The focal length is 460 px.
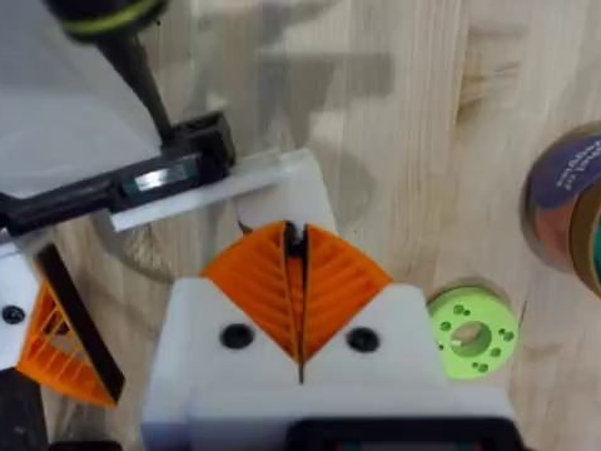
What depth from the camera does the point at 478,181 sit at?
390mm

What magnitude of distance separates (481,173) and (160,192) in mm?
297

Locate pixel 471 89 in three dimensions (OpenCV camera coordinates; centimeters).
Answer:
(13.5, -10.8, 36.4)

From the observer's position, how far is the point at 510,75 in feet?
1.193

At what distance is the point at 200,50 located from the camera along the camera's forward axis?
1.111ft

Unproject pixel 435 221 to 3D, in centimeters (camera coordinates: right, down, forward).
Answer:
(11.6, -0.4, 39.8)

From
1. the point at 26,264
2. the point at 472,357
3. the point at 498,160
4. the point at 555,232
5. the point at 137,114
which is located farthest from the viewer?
the point at 472,357

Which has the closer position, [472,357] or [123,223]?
[123,223]

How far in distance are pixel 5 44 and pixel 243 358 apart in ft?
0.319

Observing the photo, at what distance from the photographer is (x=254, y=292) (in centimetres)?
16.4

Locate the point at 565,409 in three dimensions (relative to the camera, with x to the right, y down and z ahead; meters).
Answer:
(0.271, 0.188, 0.478)

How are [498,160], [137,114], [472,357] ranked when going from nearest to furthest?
[137,114], [498,160], [472,357]

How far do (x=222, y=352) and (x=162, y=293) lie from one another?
0.286m

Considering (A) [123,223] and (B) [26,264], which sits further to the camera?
(B) [26,264]

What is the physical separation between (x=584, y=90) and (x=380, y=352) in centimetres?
34.5

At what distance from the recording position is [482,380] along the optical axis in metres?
0.458

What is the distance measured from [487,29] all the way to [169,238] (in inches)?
11.89

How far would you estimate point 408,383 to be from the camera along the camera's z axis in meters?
0.125

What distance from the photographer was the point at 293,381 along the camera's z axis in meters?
0.127

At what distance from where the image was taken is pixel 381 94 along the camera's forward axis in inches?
14.17

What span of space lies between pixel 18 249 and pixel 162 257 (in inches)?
7.73

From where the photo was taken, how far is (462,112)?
370 mm

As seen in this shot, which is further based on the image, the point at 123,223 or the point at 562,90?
the point at 562,90
